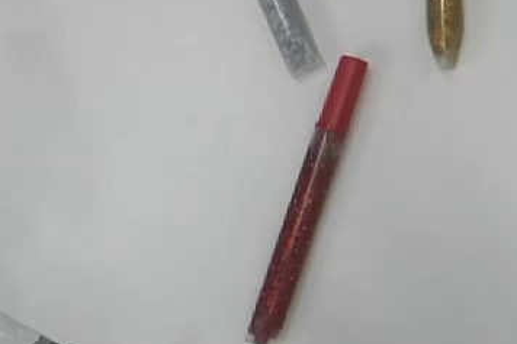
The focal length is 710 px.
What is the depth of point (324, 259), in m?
0.315
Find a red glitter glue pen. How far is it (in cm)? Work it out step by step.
Location: (302, 203)
Opposite edges: (291, 195), (324, 206)
Size in the image = √((324 - 291)² + (206 - 195)²) = 35 px
Actual size ≈ 1.5 cm
Distance = focal length × actual size / size in the image = 710 × 1.5 / 35 = 30.4 cm
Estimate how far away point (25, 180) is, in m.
0.363
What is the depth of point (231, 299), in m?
0.330
